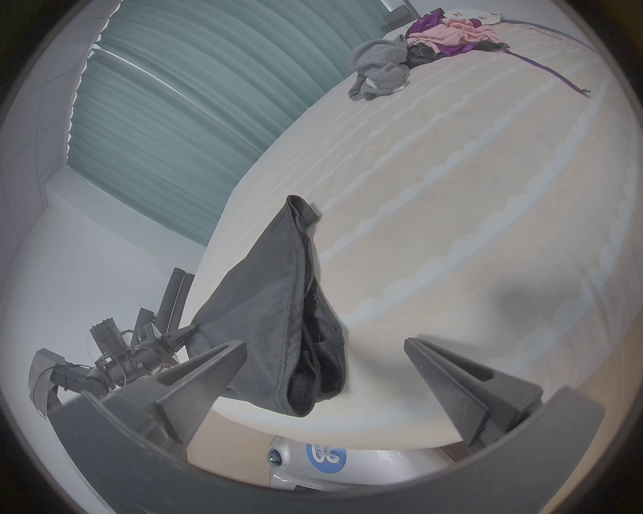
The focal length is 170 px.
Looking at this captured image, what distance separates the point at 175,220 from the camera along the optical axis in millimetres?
1834

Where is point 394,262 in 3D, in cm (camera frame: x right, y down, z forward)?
(5.8, 0.4, 13.1)

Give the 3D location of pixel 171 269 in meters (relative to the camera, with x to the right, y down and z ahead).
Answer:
(-1.881, 0.149, 1.758)

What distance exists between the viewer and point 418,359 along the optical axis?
2.87 inches

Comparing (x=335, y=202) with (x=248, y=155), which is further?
(x=248, y=155)

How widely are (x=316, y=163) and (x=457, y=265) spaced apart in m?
0.314

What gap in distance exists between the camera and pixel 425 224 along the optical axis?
0.409ft

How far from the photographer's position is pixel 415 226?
5.12 inches

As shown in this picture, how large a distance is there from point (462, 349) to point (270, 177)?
24.29 inches

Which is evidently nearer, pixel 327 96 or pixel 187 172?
pixel 327 96

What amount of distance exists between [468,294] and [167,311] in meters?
2.405

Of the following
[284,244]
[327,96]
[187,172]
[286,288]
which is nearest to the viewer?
[286,288]

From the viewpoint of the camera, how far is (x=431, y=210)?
12.5 centimetres

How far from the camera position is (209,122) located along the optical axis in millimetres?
1114

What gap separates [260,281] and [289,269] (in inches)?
2.14

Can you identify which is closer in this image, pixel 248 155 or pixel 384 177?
pixel 384 177

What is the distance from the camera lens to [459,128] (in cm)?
13.0

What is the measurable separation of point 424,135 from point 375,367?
0.801ft

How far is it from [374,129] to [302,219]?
0.202 meters

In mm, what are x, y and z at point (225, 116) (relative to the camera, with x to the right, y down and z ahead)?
(-815, -1199, 1113)

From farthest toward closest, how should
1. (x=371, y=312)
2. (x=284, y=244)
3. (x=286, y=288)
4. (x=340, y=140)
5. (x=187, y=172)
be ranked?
(x=187, y=172)
(x=340, y=140)
(x=284, y=244)
(x=286, y=288)
(x=371, y=312)

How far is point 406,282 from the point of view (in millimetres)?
117

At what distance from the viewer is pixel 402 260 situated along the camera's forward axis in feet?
0.414
